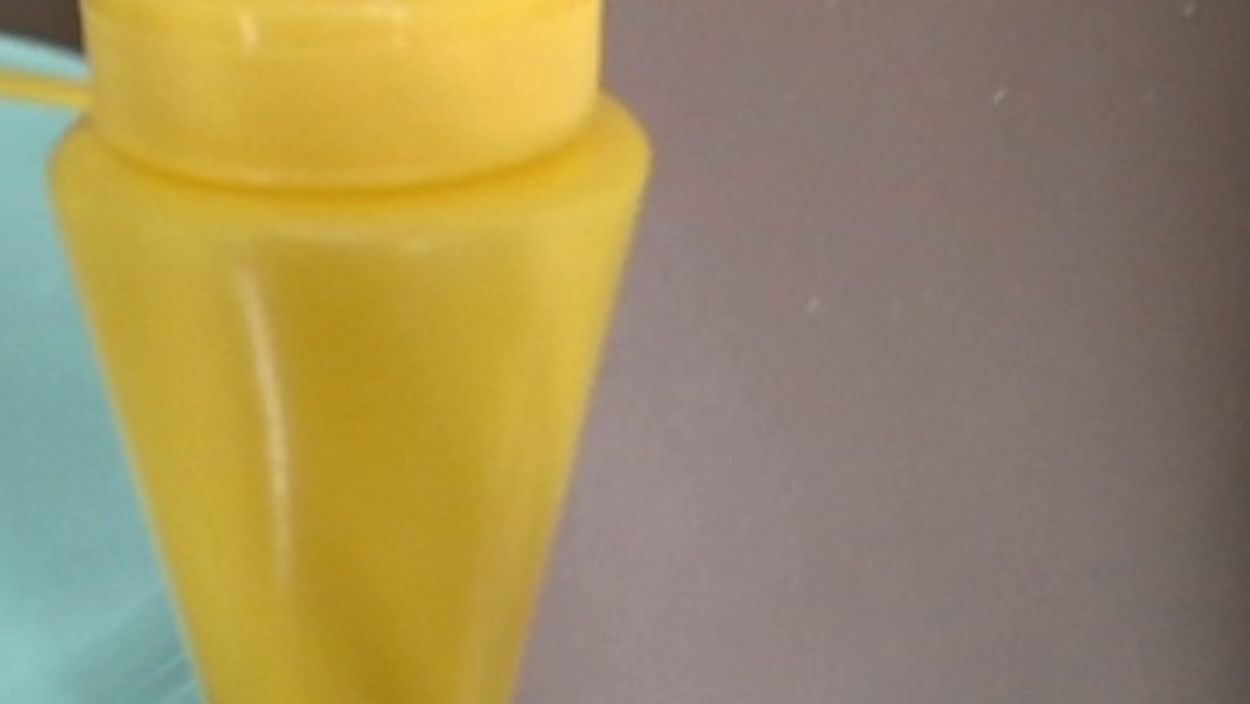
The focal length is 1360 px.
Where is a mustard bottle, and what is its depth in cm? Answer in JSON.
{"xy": [351, 169], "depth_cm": 10.8}
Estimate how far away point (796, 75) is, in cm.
33.0
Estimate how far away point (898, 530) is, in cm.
42.4
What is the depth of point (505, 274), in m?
0.112
